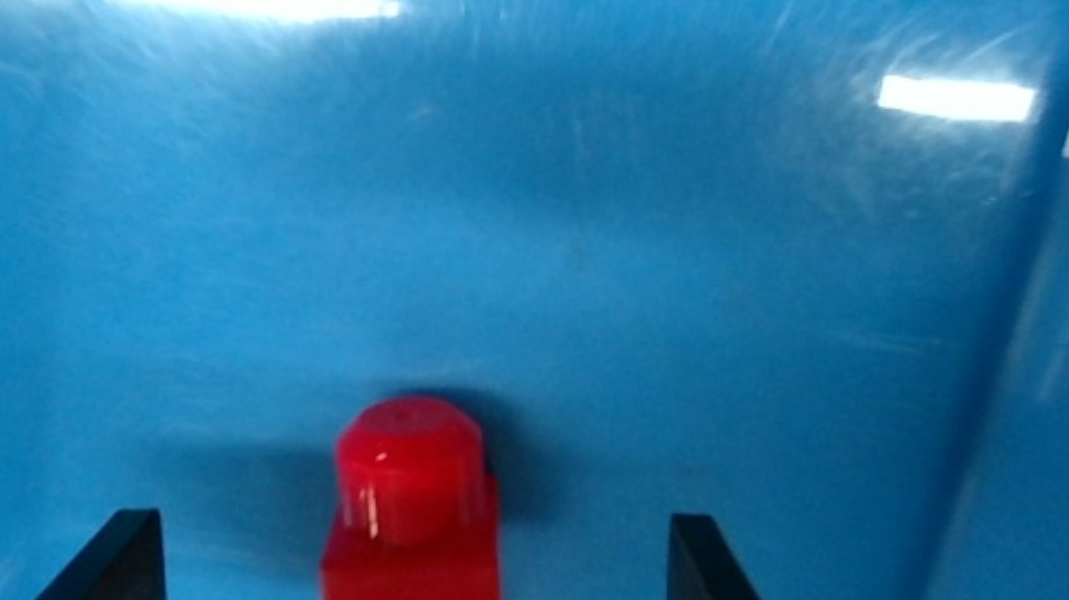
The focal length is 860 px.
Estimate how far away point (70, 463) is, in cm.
17.8
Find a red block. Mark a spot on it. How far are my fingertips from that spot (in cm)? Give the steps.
Where the fingertips would meet: pixel (415, 566), depth ≈ 16.4 cm
Red block: pixel (412, 598), depth ≈ 14.5 cm
Ahead = object depth - fingertip depth = 14.5 - 16.4 = -1.9 cm
Right of the fingertips ≈ 0.1 cm
Down from the fingertips ≈ -0.2 cm
Distance = √(ahead² + right² + down²) = √((-1.9)² + 0.1² + (-0.2)²) = 1.9 cm
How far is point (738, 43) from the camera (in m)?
0.161
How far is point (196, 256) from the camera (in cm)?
16.9
